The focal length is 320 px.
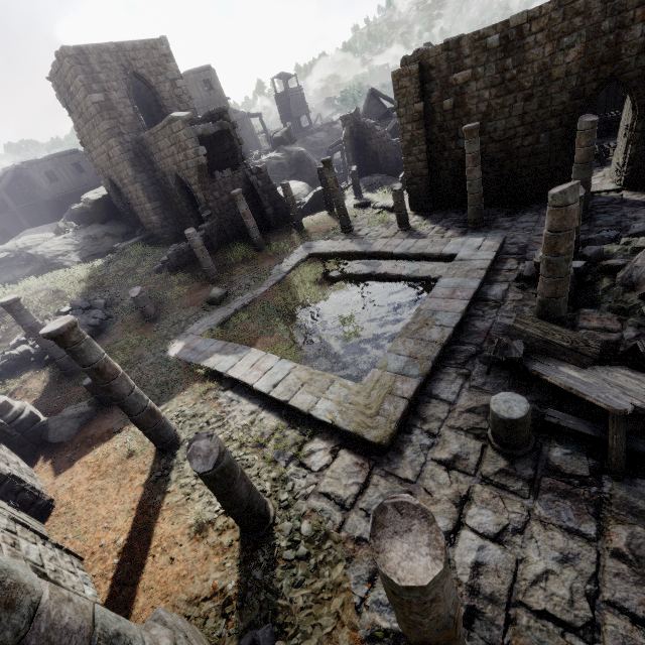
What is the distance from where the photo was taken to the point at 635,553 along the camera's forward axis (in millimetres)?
4172

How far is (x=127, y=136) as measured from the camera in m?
18.9

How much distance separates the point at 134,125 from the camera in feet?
62.5

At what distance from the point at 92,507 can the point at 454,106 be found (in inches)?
745

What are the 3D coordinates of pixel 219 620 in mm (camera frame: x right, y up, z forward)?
(-1533, -4419, 4785)

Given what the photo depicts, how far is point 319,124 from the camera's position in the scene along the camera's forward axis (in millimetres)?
49625

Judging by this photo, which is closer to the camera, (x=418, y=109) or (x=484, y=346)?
(x=484, y=346)

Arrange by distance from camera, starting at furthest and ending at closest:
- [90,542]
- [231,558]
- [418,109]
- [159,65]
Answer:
[159,65] > [418,109] > [90,542] > [231,558]

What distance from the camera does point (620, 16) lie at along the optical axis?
10.5 metres

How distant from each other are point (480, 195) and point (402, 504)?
14.0 meters

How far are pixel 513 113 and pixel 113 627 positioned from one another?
18364 millimetres

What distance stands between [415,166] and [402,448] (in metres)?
14.9

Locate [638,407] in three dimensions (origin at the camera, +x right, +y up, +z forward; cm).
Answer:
(451, -122, 461)

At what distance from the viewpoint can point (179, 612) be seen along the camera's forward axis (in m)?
4.98

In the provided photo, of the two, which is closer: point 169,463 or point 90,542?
point 90,542

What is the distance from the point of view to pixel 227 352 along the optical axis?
10586 mm

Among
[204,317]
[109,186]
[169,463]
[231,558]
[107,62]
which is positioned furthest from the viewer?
[109,186]

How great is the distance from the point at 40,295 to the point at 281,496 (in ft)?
57.6

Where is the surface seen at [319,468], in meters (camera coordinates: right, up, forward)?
(-0.05, -2.94, 6.52)

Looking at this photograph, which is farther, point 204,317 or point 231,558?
point 204,317

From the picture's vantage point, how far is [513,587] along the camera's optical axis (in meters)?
4.26

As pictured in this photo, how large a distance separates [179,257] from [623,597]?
733 inches

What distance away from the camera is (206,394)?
9.51m
